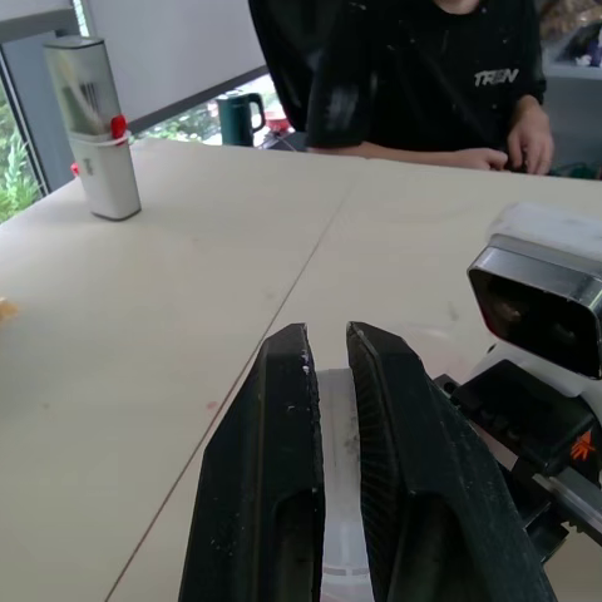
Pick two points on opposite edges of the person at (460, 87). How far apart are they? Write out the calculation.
Physical size ≈ 45.0 cm
Edges: (312, 87), (544, 87)
Apparent size = 544 - 312 = 232 px
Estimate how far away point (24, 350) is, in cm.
40.4
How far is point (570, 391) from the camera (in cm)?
17.0
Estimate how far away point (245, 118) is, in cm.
144.4
